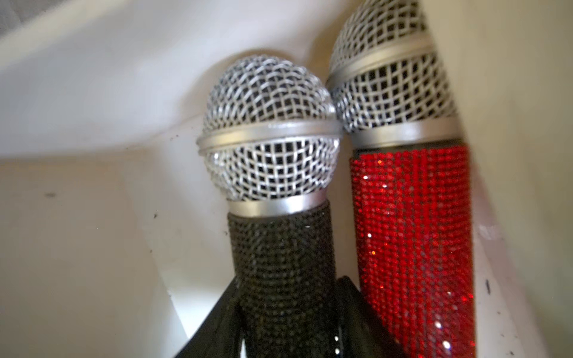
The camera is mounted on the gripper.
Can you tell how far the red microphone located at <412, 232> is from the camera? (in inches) 2.5 in
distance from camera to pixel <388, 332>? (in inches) 2.3 in
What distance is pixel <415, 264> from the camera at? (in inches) 2.4 in
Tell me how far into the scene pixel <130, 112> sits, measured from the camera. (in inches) 2.7 in
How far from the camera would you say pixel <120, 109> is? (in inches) 2.6 in
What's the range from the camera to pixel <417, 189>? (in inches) 2.4 in
